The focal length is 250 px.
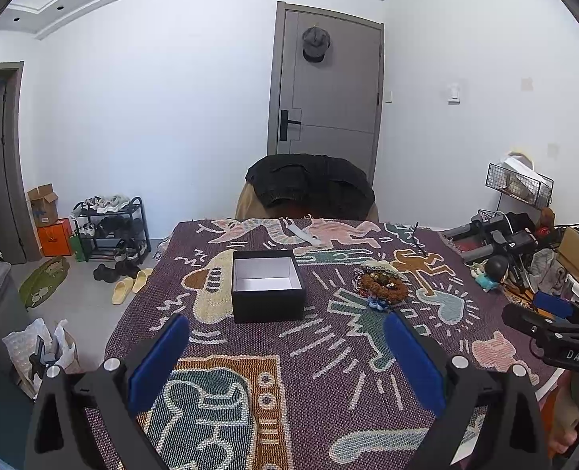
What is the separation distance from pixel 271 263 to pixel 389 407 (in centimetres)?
29.5

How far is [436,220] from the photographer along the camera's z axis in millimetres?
1222

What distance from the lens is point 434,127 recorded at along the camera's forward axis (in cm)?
115.3

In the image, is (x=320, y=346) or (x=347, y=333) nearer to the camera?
(x=320, y=346)

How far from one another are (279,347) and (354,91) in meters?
1.926

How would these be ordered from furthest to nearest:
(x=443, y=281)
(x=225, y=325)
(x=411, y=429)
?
(x=443, y=281) > (x=225, y=325) > (x=411, y=429)

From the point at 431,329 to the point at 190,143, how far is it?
6.010 ft

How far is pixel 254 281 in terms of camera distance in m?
0.373

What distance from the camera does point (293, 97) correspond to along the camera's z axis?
1607mm

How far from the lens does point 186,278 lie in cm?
42.8

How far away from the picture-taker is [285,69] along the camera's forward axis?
1499mm

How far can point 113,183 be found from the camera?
1.622 metres

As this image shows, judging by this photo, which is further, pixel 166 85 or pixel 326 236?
pixel 166 85

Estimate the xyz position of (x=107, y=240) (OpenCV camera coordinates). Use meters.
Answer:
(-1.591, 0.038, 1.709)

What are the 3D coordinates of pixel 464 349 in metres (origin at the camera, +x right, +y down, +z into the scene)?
(0.283, 0.181, 0.285)

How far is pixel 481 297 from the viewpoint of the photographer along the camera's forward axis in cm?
40.9

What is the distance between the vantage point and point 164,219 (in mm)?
1854

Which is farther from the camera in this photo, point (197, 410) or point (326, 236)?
point (326, 236)

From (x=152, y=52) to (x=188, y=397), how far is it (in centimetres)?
209.4

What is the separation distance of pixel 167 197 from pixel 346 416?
1954 millimetres

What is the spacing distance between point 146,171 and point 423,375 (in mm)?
2048

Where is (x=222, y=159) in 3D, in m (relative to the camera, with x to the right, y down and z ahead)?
(-0.502, -0.573, 1.736)

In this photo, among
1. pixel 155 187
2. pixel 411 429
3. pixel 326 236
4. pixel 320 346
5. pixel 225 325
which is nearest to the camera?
pixel 411 429
